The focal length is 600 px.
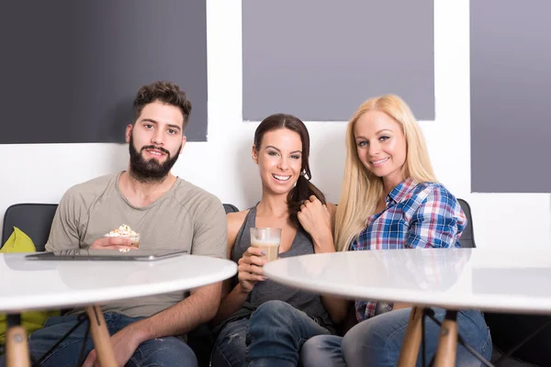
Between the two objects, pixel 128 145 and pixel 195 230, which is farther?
pixel 128 145

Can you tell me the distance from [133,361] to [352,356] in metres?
0.59

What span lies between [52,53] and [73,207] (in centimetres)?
77

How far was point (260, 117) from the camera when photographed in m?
2.58

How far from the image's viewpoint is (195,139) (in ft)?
8.39

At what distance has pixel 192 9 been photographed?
256 cm

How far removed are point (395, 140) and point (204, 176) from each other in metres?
0.88

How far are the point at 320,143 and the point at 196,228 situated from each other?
0.80m

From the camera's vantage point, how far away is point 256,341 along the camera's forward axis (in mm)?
1612

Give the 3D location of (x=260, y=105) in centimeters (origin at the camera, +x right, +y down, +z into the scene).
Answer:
(-7, -33, 258)

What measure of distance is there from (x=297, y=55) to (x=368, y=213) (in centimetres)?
85

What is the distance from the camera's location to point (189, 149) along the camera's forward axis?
2.56m

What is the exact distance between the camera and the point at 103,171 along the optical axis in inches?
99.0

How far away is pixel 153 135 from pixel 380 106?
2.72 feet

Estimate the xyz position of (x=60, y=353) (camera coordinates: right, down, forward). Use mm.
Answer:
(-589, 466, 1638)

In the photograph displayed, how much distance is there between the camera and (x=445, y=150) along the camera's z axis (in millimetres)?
2643

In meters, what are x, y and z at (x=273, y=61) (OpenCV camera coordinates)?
(-0.01, -0.53, 2.58)

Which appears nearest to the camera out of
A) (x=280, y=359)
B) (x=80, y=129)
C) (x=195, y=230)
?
(x=280, y=359)

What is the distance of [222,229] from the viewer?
2047mm

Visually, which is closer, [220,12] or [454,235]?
[454,235]

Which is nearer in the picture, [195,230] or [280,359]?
[280,359]

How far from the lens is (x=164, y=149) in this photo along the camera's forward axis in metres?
2.19

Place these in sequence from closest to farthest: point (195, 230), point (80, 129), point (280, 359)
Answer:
point (280, 359) < point (195, 230) < point (80, 129)
